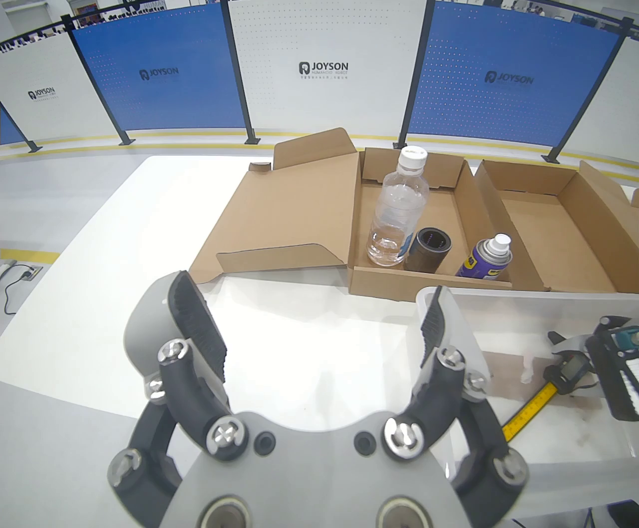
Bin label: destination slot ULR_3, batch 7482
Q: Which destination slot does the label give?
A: The label gives destination slot ULR_3.
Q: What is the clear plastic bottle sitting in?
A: An open cardboard box
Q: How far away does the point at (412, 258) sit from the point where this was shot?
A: About 364mm.
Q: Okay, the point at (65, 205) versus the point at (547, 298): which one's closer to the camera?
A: The point at (547, 298).
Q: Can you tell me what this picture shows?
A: A robot gripper reaches over a white table holding open cardboard boxes with a few items inside and a clear bin of tools, with blue and white partition panels behind.
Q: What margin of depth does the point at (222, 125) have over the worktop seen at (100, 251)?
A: About 1933mm.
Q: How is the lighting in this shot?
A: The scene is brightly and evenly lit, with the white tabletop looking very bright.
